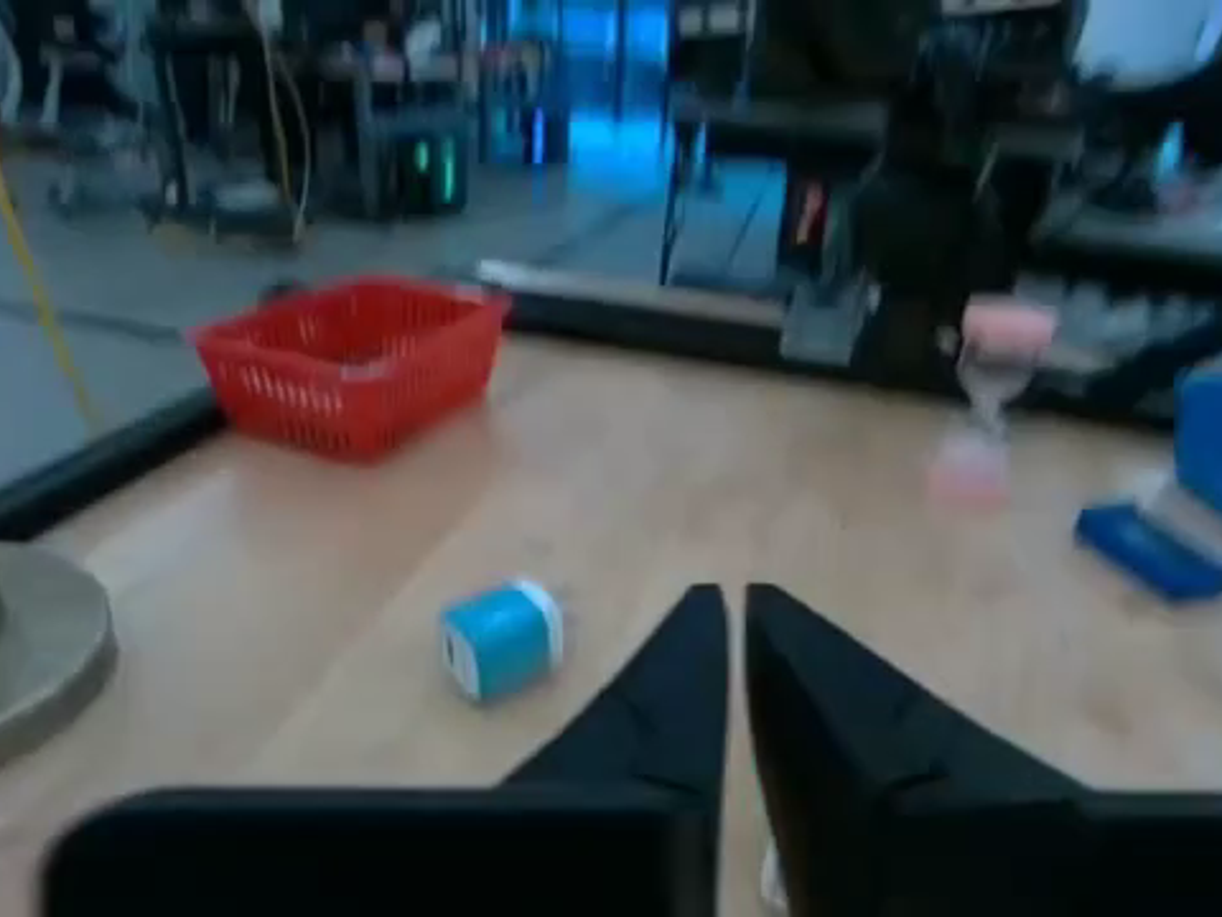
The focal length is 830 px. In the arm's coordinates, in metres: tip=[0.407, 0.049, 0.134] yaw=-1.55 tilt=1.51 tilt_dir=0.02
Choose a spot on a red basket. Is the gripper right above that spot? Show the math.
Red basket: pixel (370, 378)
Spot straight below the gripper: below the image
Error right in the image ≈ -0.143 m
Error up in the image ≈ 0.288 m
Image right, in the arm's axes = (cos(yaw), sin(yaw)) = (cos(-1.55), sin(-1.55)) = (0.021, -1.000)
Image up, in the arm's axes = (-sin(yaw), cos(yaw)) = (1.000, 0.021)
Move = error right × image right + error up × image up = -0.143 × (0.021, -1.000) + 0.288 × (1.000, 0.021) = (0.285, 0.149) m
New position = tip + move = (0.407, 0.049) + (0.285, 0.149) = (0.692, 0.198) m
Length of the move = √(0.285² + 0.149²) = 0.322 m
Lined up (within 0.02 m)? 0.322 ≥ 0.02, so no
